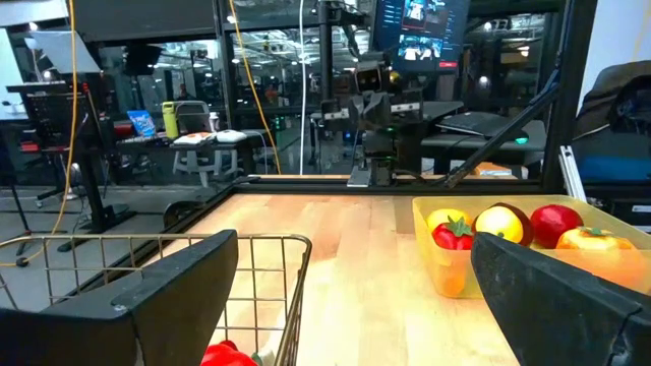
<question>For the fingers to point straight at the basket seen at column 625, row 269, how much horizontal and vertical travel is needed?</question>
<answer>Right: 31.8 cm and down: 15.5 cm.</answer>
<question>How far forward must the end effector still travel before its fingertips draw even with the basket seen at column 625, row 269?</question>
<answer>About 21.3 cm.</answer>
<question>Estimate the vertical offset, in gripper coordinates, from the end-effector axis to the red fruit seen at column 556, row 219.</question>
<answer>Down: 11.8 cm.</answer>
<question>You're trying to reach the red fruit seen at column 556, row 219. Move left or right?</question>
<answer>Right.</answer>
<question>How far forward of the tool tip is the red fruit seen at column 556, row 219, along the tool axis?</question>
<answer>About 26.5 cm.</answer>
